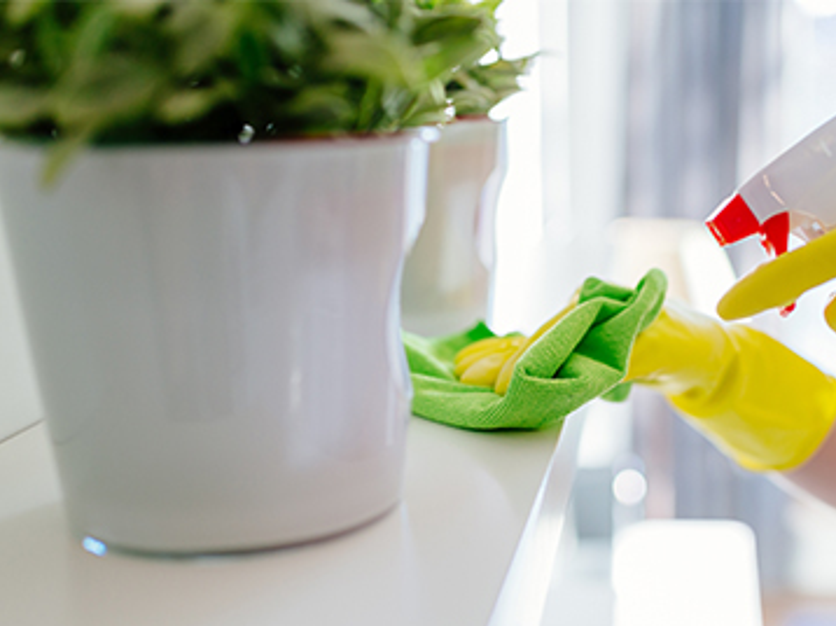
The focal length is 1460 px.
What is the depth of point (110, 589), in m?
0.481
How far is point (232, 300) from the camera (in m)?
0.461
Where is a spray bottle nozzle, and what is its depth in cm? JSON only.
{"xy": [811, 185], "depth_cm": 64.2}
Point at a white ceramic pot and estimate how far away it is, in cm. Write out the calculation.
Location: (218, 335)
Endpoints: (185, 148), (255, 545)
Size in the image = √((255 - 185)² + (545 - 148)²) = 403 px
Physical size ≈ 13.0 cm
Distance from the camera = focal length × physical size / size in the image = 1460 × 13.0 / 403 = 47.1 cm
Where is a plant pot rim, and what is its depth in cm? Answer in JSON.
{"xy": [237, 145], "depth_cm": 44.2}
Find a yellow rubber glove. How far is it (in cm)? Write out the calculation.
Location: (736, 386)
Endpoints: (643, 332), (823, 437)
Size in the image = √((823 - 643)² + (437 - 332)²) = 208 px
Physical size ≈ 13.3 cm
Distance from the camera = focal length × physical size / size in the image = 1460 × 13.3 / 208 = 93.4 cm
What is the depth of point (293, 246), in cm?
46.1
